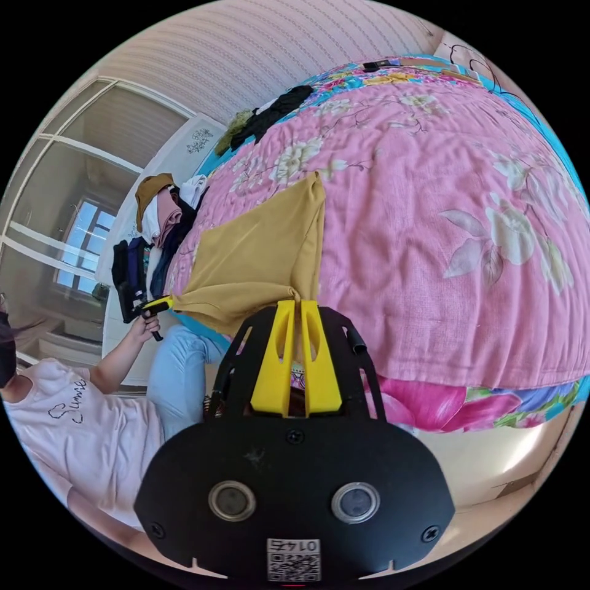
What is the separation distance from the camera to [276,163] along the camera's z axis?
41.3 centimetres

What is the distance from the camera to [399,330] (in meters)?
0.15

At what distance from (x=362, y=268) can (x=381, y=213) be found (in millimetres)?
76

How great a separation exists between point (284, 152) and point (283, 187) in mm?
183

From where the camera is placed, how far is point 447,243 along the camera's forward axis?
13.4 centimetres

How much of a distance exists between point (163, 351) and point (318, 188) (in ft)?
2.31

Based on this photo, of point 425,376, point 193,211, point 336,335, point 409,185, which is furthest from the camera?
point 193,211

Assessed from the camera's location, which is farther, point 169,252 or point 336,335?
point 169,252

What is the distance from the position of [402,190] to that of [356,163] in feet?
0.39

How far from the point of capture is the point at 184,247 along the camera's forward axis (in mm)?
662

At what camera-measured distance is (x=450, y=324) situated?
0.12 meters

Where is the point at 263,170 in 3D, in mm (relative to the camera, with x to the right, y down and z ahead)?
(-102, -413, 446)

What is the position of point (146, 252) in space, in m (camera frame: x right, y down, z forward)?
(-0.864, -0.282, 0.746)

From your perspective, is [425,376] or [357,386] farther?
[425,376]

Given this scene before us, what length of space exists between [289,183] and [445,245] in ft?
1.11

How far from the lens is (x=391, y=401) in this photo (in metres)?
0.15

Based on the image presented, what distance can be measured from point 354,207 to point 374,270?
10.6 cm

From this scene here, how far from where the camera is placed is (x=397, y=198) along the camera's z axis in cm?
17.4

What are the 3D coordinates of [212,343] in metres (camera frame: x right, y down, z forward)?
(-0.327, 0.161, 0.617)

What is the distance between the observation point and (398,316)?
0.15m

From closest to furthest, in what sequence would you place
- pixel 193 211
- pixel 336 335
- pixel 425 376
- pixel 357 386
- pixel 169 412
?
1. pixel 357 386
2. pixel 336 335
3. pixel 425 376
4. pixel 169 412
5. pixel 193 211

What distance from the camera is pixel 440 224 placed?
14.1cm

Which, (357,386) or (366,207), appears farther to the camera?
(366,207)
